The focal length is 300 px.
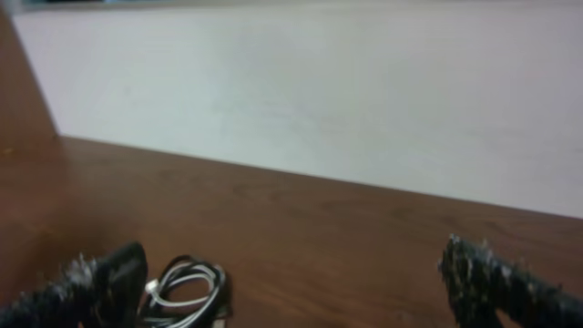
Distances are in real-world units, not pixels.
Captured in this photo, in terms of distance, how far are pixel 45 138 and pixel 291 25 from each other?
870 mm

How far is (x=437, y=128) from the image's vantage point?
1.791 ft

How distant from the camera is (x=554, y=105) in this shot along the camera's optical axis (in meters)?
0.470

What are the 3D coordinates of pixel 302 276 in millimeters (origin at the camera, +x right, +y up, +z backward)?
(20, -165, -428)

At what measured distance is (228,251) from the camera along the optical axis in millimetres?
474

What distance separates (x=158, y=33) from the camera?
66.5cm

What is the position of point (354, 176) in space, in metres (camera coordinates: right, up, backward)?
(0.144, -0.030, -0.649)

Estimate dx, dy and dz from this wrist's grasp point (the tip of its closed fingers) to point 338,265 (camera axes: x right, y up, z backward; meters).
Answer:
(0.075, -0.120, -0.349)

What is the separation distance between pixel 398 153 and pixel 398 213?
0.400 ft

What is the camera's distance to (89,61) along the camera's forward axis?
0.774 meters

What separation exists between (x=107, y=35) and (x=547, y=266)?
0.990 meters

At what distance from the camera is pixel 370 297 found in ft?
1.288

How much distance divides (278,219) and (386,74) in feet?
1.083

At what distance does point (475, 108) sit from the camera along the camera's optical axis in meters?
0.509

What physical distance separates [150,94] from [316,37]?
453 mm

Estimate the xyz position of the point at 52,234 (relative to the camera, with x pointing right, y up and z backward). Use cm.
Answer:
(-42.0, -12.8, -52.0)

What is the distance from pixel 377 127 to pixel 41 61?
0.944 metres

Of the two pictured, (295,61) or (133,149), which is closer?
(295,61)

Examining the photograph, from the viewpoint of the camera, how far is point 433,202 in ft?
1.889

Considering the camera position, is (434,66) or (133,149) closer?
(434,66)

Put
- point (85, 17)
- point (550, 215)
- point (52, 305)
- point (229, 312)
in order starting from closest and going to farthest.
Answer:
point (52, 305) < point (229, 312) < point (550, 215) < point (85, 17)

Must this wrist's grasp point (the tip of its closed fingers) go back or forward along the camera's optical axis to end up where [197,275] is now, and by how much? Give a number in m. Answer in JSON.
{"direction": "forward", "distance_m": 0.320}

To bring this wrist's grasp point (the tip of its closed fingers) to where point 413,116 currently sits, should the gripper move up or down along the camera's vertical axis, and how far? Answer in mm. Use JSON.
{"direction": "up", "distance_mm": 122}

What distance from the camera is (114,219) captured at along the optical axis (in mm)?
555

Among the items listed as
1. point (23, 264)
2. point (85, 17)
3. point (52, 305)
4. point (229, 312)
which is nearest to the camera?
point (52, 305)

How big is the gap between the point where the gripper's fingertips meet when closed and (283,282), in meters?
0.350

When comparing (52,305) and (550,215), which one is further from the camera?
(550,215)
